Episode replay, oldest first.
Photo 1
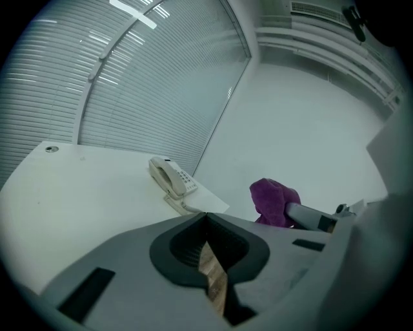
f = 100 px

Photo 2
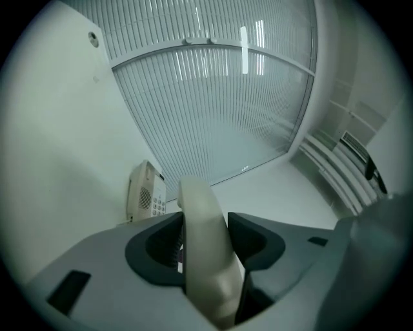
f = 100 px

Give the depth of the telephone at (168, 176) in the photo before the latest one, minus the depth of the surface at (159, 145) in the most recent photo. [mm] -193 mm
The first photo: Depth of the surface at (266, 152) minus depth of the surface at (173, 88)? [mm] 384 mm
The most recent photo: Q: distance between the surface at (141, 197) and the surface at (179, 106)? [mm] 452 mm
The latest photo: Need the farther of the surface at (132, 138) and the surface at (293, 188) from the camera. The surface at (293, 188)
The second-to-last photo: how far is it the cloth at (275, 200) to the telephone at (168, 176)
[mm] 341 mm
